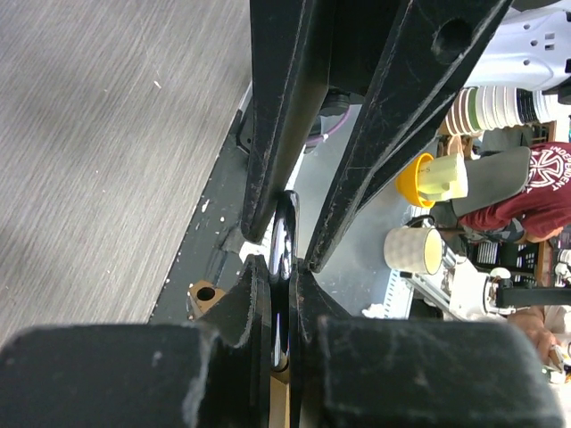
1. Check whether the surface at <260, 107> lies at a greater depth than the surface at <487, 164>.
No
2. Please determine whether the surface at <371, 251> is closer to the camera than the surface at <7, 316>.
No
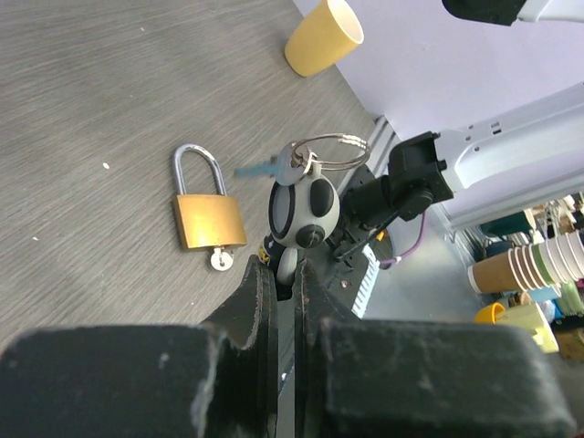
3. Check whether the surface at <471, 114> lies at a greater depth than the surface at <181, 267>.
Yes
4. Please determine whether the surface at <553, 341> is closer to the camera than the surface at <20, 236>.
No
